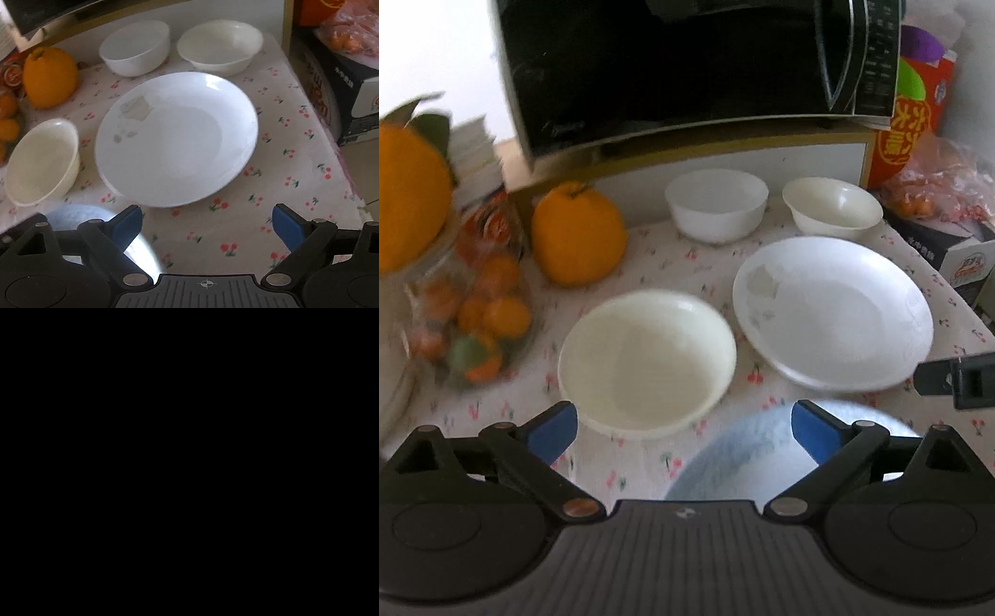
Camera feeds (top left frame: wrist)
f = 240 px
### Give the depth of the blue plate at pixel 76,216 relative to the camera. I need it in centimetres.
22.0

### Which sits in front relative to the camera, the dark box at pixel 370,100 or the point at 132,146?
point at 132,146

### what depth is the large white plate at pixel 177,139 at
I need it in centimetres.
28.5

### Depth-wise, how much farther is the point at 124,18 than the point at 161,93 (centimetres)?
5.5

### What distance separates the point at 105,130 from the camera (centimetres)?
28.1

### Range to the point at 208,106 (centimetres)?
29.6

